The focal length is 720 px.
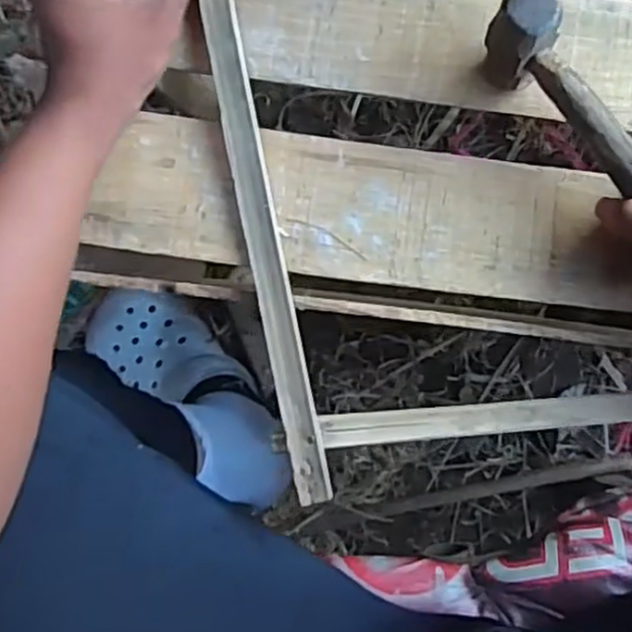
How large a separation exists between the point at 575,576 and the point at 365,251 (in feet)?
1.017

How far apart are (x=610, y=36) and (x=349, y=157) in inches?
7.73

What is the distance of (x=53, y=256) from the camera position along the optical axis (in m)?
0.414

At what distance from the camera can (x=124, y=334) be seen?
0.798 meters

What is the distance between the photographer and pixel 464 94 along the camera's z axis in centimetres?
45.5

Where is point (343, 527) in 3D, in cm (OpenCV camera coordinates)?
(3.7, 21.6, 80.6)

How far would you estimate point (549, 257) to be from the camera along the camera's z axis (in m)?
0.451

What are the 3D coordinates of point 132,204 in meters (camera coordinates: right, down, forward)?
(-0.113, -0.075, 0.491)

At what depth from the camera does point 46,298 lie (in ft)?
1.347

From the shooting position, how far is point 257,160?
470 millimetres

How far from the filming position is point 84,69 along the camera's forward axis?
0.420m

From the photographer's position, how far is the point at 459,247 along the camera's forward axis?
461mm

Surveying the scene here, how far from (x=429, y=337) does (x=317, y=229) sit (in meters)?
0.346

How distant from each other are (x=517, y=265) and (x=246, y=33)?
9.30 inches

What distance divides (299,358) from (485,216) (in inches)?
5.86

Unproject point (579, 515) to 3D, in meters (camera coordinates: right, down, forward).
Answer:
(0.222, 0.165, 0.597)

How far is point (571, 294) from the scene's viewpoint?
1.473 ft

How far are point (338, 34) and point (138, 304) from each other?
417 millimetres
